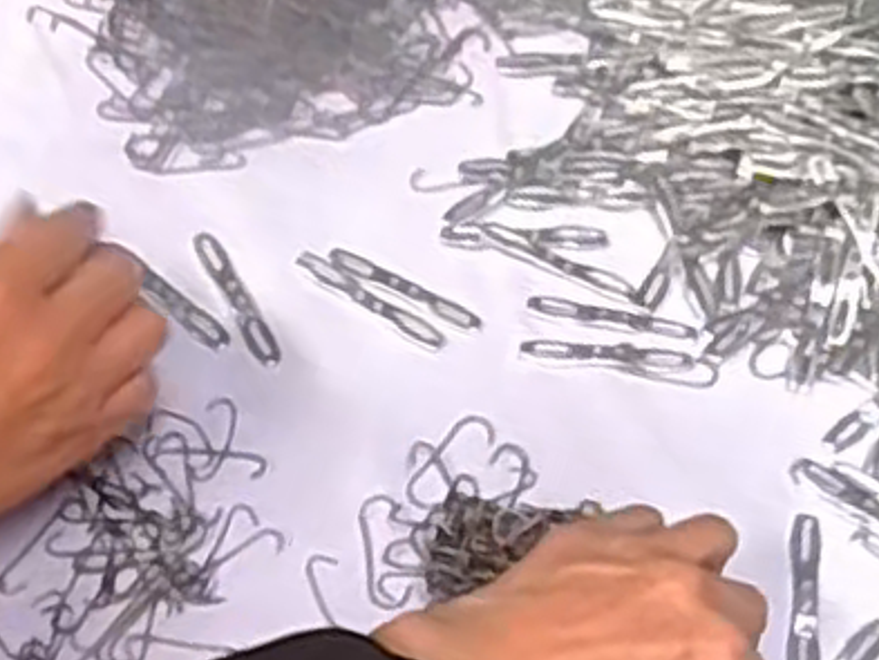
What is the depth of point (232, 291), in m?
0.554
